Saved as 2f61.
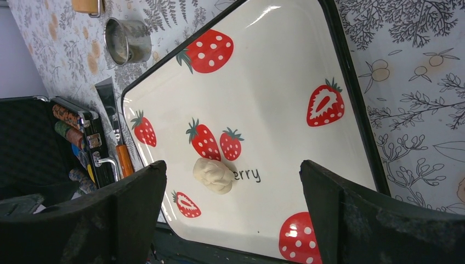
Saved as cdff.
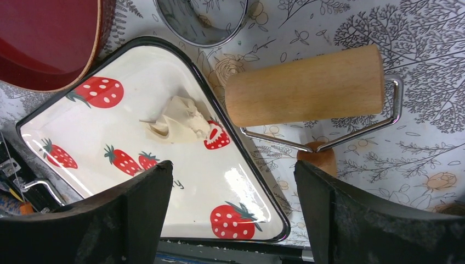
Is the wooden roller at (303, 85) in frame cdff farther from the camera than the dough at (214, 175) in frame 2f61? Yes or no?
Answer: no
